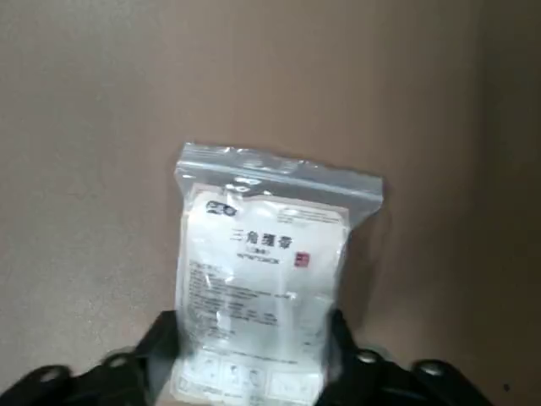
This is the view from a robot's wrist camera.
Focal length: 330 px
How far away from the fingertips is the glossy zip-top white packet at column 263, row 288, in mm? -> 30 mm
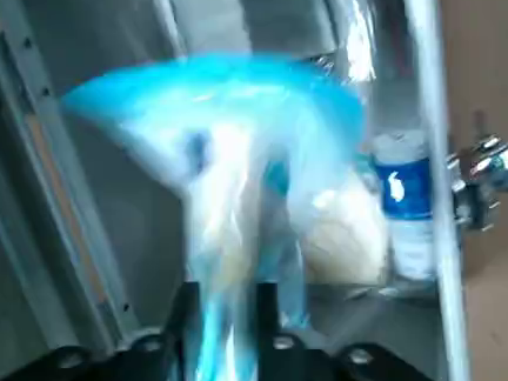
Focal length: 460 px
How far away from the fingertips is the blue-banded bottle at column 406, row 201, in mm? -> 118 mm
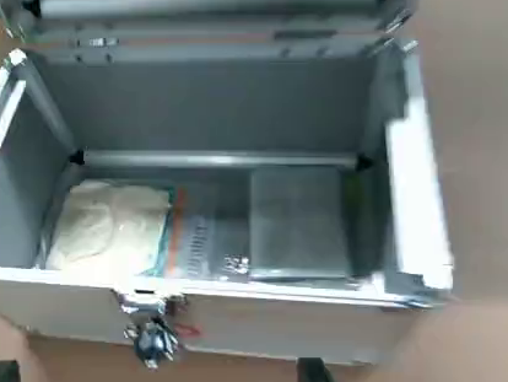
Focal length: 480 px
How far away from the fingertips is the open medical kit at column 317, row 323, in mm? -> 98 mm
